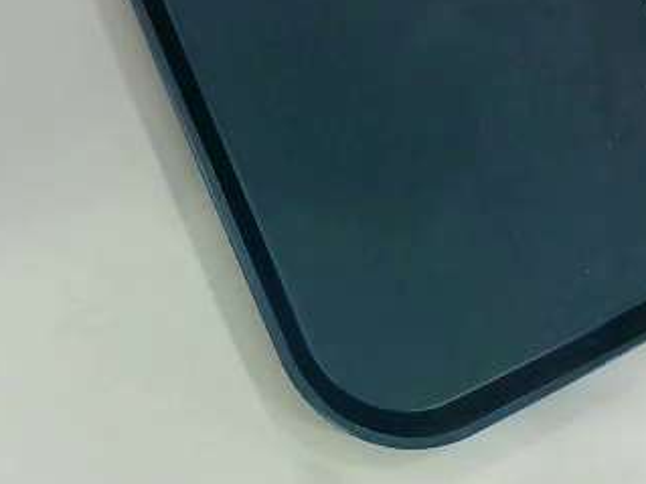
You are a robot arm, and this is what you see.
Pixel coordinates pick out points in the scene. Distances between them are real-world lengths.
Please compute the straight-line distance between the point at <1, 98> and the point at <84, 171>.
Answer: About 5.0 cm.
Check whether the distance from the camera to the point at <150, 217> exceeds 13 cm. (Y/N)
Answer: Y
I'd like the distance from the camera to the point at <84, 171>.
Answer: 28.4 cm.
